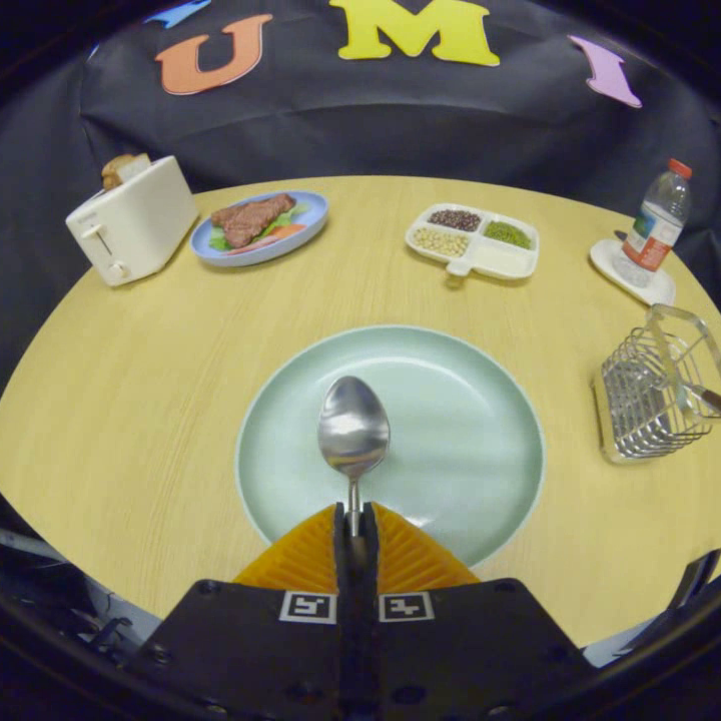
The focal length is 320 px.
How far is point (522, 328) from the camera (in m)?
0.273
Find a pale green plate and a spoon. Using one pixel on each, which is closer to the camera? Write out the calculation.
Pale green plate: at (456, 479), depth ≈ 19.0 cm
Spoon: at (352, 462), depth ≈ 16.8 cm
Depths: 16.8 < 19.0
Closer: spoon
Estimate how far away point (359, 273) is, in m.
0.335
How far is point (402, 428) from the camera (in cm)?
21.6
